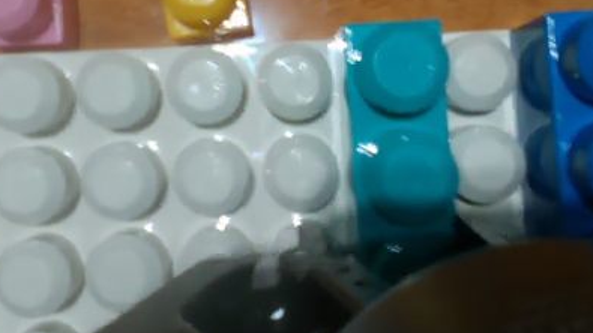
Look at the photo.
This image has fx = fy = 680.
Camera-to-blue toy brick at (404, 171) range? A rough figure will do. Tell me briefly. Maybe 20 cm.
